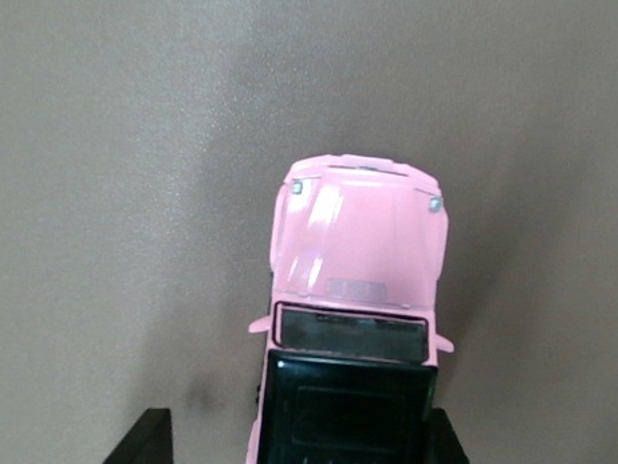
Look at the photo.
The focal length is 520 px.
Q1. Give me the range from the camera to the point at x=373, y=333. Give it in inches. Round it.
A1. I'd estimate 5 inches.

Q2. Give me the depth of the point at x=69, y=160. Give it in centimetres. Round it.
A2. 17 centimetres, roughly.

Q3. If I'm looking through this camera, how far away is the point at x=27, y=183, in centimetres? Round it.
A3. Depth: 17 centimetres.

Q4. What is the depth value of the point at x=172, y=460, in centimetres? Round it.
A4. The point at x=172, y=460 sits about 16 centimetres away.

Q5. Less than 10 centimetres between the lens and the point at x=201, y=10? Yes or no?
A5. no

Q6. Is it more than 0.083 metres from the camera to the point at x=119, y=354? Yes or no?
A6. yes

